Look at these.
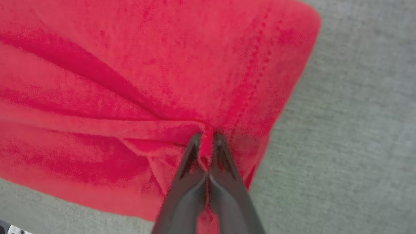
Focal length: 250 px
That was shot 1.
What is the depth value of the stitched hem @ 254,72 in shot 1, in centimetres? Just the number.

10.1

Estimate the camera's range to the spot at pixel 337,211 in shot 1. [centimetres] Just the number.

11.1

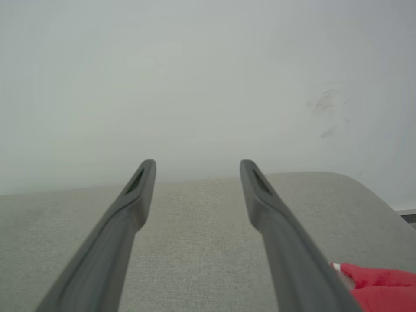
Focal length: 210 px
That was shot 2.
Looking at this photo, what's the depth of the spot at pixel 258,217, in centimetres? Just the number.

8.5

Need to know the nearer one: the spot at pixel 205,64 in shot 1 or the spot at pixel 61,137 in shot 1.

spot at pixel 205,64 in shot 1

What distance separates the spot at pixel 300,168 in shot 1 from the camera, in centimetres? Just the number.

11.1

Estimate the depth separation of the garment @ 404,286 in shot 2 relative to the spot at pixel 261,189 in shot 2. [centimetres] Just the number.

13.3

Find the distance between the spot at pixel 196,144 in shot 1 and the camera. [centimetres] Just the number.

9.9

